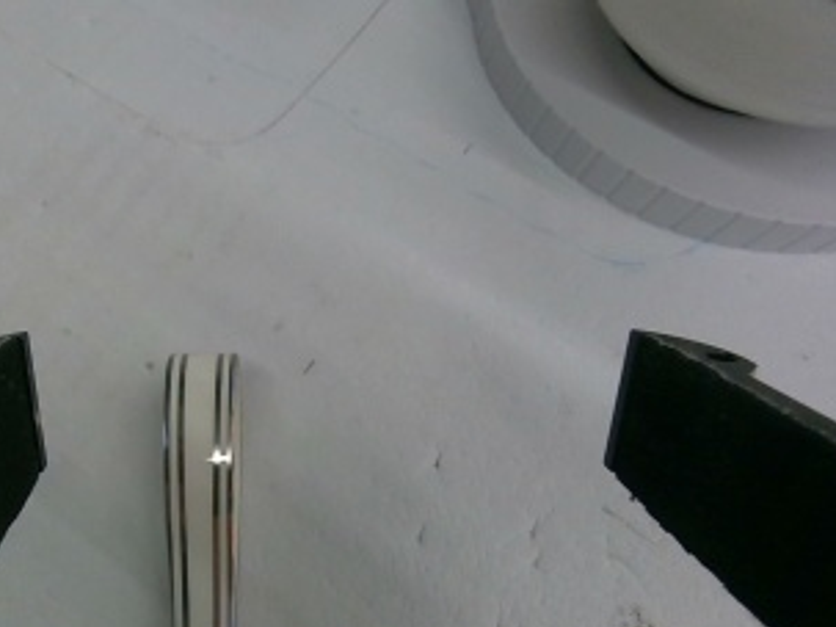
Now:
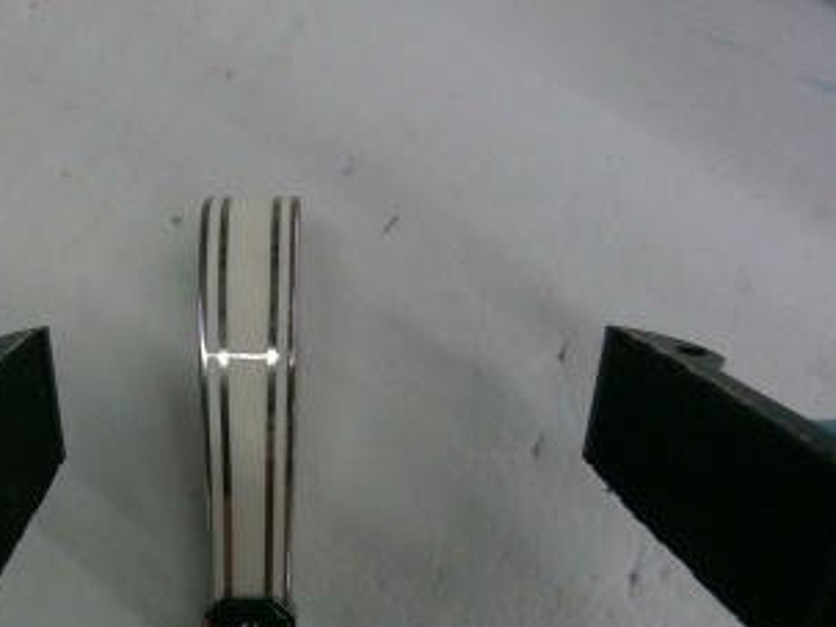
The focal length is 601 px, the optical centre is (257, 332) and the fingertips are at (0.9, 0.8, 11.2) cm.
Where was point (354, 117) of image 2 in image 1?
[282, 287]
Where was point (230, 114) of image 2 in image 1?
[190, 286]
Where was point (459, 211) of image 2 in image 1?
[359, 356]
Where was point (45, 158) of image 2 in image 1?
[51, 319]
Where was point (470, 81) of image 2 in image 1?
[366, 260]
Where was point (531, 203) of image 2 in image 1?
[411, 349]
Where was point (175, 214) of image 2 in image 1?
[148, 360]
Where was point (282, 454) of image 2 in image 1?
[225, 537]
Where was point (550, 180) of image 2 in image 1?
[425, 332]
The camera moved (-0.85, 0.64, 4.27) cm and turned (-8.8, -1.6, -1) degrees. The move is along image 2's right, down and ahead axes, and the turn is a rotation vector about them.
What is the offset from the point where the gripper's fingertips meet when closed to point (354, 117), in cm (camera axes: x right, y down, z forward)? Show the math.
In image 1: (282, 287)
Lens distortion: small
Corrected for the turn = (282, 287) rotated by (8.8, 1.6, 1) degrees = (301, 193)
Parallax in y = 193 − 117 = 76 px
Pixels from centre = 193 − 332 = -139 px
Depth = (focal length × move down − pixels from centre × move ahead) ÷ parallax = (601 × 0.64 − (-139) × 4.27) ÷ 76 = (384.64 − (-593.53)) ÷ 76 = 978.17 ÷ 76 = 12.9 cm
Right of the camera = (x − centre x) × depth ÷ focal length = (354 − 257) × 12.9 ÷ 601 = 2.1 cm
Down from the camera = (y − centre y) × depth ÷ focal length = (117 − 332) × 12.9 ÷ 601 = -4.6 cm
From the fingertips = (right, down, depth) − fingertips = (2.1, -4.6, 12.9) − (0.9, 0.8, 11.2) = (1.2, -5.4, 1.7) cm
Between the fingers? no
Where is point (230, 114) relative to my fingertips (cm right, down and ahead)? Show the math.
In image 1: (190, 286)
Lens distortion: small
Corrected for the turn = (190, 286) rotated by (8.8, 1.6, 1) degrees = (207, 190)
Parallax in y = 190 − 114 = 76 px
Pixels from centre = 190 − 332 = -142 px
Depth = (focal length × move down − pixels from centre × move ahead) ÷ parallax = (601 × 0.64 − (-142) × 4.27) ÷ 76 = (384.64 − (-606.34)) ÷ 76 = 990.98 ÷ 76 = 13.0 cm
Right of the camera = (x − centre x) × depth ÷ focal length = (230 − 257) × 13.0 ÷ 601 = -0.6 cm
Down from the camera = (y − centre y) × depth ÷ focal length = (114 − 332) × 13.0 ÷ 601 = -4.7 cm
From the fingertips = (right, down, depth) − fingertips = (-0.6, -4.7, 13.0) − (0.9, 0.8, 11.2) = (-1.5, -5.5, 1.8) cm
Between the fingers? no
